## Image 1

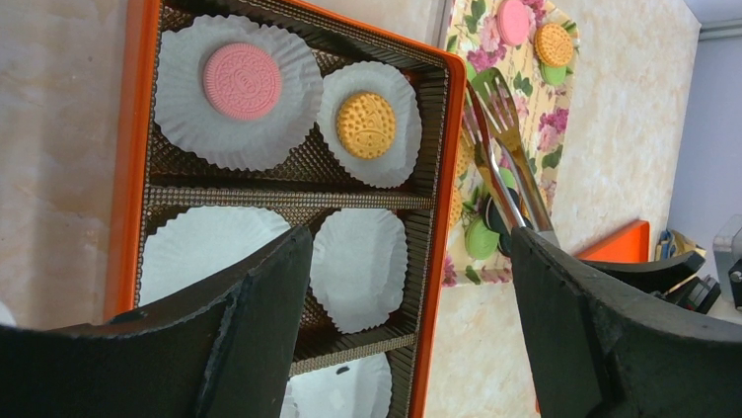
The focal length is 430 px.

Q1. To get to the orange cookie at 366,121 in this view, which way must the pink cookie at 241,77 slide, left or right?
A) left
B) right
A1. B) right

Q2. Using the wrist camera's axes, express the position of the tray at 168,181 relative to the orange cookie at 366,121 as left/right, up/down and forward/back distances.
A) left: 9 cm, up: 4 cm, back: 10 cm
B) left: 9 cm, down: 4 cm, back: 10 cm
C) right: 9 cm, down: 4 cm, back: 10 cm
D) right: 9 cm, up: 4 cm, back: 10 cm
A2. B) left: 9 cm, down: 4 cm, back: 10 cm

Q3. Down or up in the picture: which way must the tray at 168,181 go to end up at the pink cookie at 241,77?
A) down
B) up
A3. B) up

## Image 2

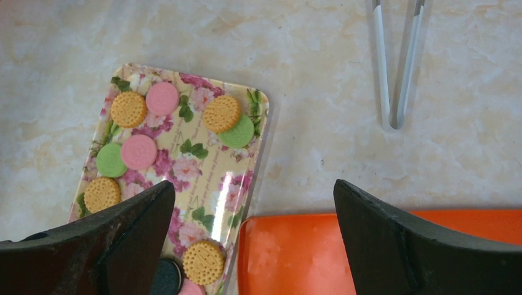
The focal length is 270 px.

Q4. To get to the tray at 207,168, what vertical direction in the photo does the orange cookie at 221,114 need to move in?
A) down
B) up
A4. A) down

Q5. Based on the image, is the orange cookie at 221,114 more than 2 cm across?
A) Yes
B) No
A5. A) Yes

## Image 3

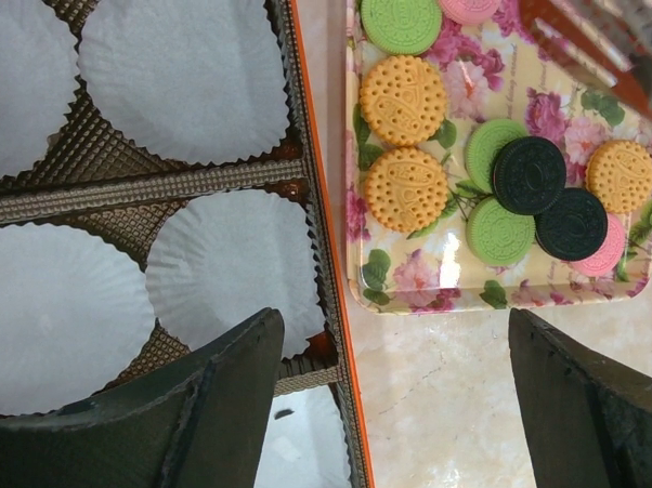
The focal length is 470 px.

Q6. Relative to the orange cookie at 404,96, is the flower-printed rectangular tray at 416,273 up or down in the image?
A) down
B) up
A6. A) down

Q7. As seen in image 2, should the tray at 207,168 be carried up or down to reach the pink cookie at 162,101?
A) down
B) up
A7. B) up

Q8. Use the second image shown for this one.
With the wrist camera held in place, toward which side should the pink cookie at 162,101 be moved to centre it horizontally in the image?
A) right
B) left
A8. A) right

